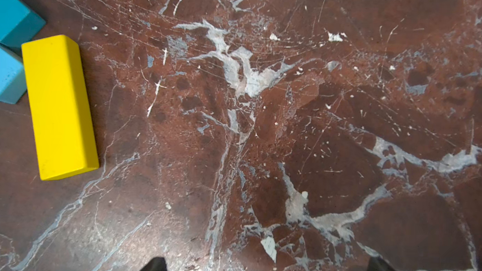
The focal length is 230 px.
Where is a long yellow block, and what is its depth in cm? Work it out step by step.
Pixel: (52, 58)
Edges: (47, 38), (70, 175)
Span in pixels = √((70 − 47)² + (175 − 38)²) = 139 px
True span ≈ 9.2 cm
Depth = focal length × true span ÷ span in pixels = 230 × 9.2 ÷ 139 = 15.2 cm
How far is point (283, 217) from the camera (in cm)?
17.2
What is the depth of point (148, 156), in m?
0.173
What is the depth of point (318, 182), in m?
0.177
